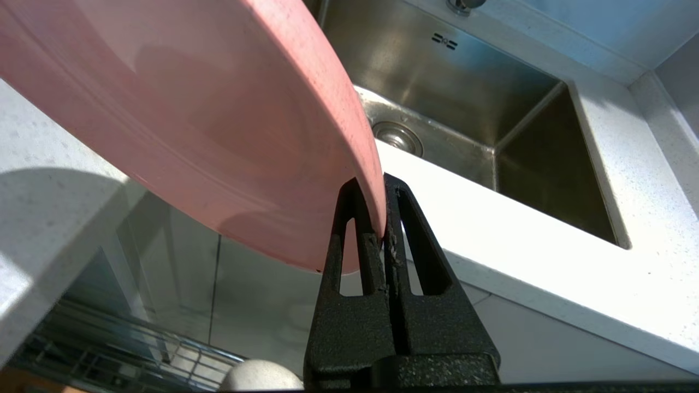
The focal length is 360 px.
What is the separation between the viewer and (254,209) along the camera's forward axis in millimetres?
197

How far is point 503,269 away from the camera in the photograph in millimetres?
333

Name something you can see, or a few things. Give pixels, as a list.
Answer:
- white counter (519,246)
- steel sink (480,109)

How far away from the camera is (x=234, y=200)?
0.200 meters

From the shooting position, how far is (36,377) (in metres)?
0.383

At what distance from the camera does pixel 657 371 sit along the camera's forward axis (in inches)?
15.62

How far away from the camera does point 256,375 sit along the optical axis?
438mm
